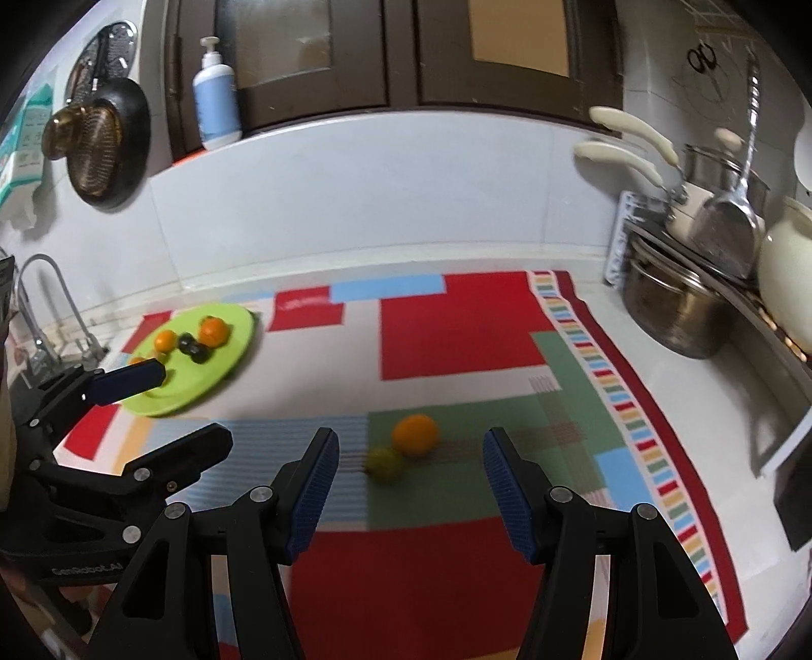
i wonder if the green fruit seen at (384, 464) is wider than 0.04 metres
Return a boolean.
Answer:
False
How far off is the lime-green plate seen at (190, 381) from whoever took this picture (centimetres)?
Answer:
Roughly 29.7 centimetres
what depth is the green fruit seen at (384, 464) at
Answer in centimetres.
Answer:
Roughly 20.6 centimetres
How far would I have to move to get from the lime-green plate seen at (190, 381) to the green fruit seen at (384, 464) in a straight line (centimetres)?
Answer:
Roughly 25.9 centimetres
